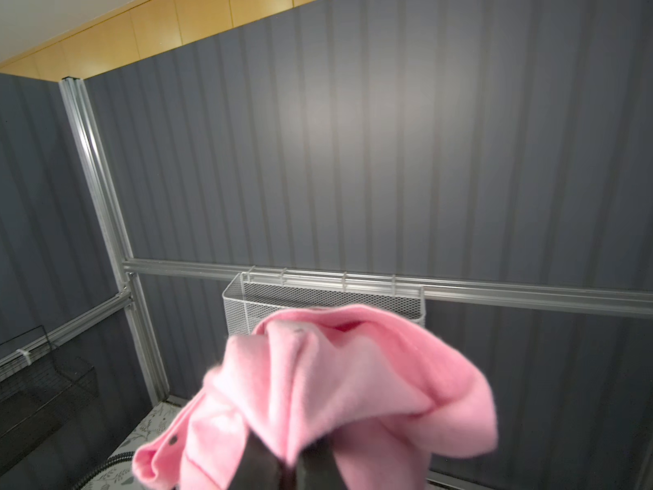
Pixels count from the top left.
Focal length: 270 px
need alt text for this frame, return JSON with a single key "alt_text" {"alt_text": "A gripper holding up a bunched pink cloth in front of dark grey panels with metal rails and hanging wire baskets"}
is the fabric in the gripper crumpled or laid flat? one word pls Crumpled
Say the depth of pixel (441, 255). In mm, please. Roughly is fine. 543 millimeters from the camera.
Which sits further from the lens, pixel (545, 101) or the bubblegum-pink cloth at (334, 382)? The farther one is pixel (545, 101).
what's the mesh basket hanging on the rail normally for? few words holding or storing small items
